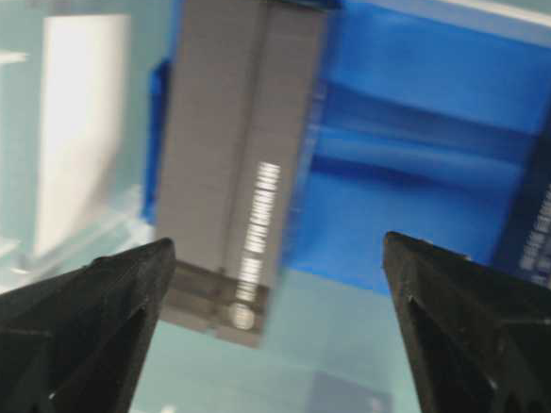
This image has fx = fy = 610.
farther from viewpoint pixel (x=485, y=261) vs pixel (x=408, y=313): Pixel (x=485, y=261)
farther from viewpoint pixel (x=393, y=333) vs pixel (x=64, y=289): Pixel (x=393, y=333)
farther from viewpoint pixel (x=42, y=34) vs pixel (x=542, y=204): Pixel (x=542, y=204)
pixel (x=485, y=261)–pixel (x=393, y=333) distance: 0.072 m
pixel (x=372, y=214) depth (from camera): 0.339 m
